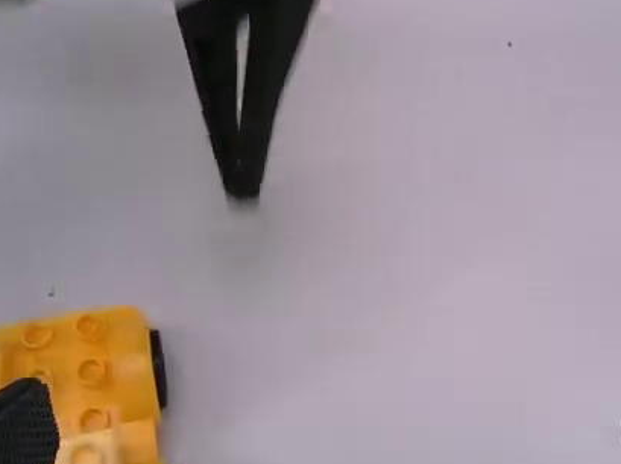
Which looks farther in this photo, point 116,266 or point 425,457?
point 116,266

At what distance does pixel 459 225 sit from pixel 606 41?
0.197 metres

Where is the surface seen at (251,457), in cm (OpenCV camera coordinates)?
(-2.0, 7.7, 21.0)

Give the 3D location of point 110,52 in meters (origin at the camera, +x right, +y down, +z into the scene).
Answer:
(-0.105, -0.094, 0.309)

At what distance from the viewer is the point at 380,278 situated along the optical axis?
0.255 meters

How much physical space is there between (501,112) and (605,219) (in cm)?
7.9

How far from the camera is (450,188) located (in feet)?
0.938

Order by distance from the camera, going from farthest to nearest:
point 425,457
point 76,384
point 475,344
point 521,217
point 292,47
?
1. point 521,217
2. point 475,344
3. point 425,457
4. point 76,384
5. point 292,47

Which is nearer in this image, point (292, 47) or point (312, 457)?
point (292, 47)

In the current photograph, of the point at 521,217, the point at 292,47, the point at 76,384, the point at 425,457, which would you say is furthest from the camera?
the point at 521,217

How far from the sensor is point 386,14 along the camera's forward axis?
35.6 cm

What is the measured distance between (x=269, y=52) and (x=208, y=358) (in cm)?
11.7

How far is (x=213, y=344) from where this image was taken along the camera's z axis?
0.755ft

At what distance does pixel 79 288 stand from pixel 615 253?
9.35 inches

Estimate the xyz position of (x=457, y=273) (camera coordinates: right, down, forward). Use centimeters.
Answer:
(6.4, 1.8, 26.0)

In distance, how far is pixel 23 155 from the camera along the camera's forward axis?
26.7cm

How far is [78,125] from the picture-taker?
0.280 metres

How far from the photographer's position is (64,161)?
268 mm

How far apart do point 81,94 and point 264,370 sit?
0.540 feet

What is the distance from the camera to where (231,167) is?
0.198 meters

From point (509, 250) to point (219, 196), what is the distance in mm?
134

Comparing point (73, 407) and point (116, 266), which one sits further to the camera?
point (116, 266)

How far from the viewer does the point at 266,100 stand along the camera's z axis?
17.8 centimetres
